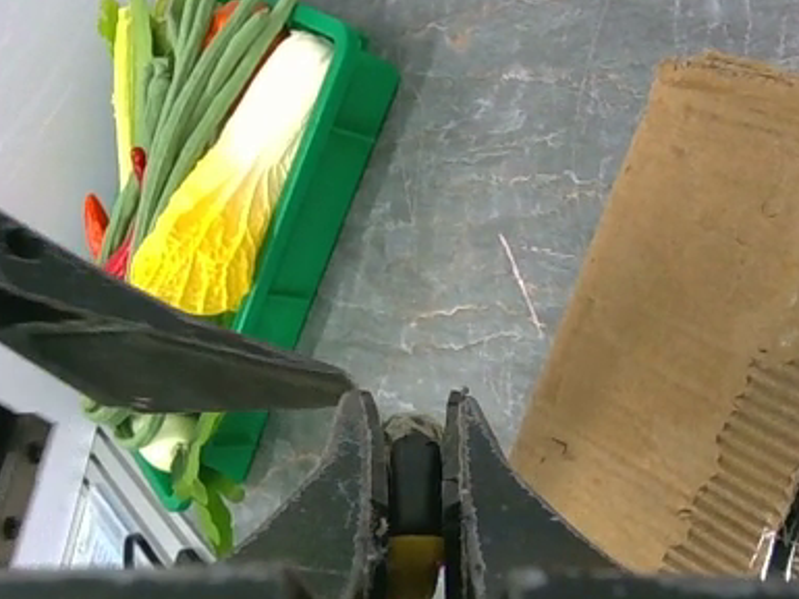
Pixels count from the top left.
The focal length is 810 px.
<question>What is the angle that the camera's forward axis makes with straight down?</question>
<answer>roughly 47 degrees</answer>
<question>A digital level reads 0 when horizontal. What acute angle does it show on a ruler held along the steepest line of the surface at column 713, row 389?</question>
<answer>roughly 3 degrees</answer>
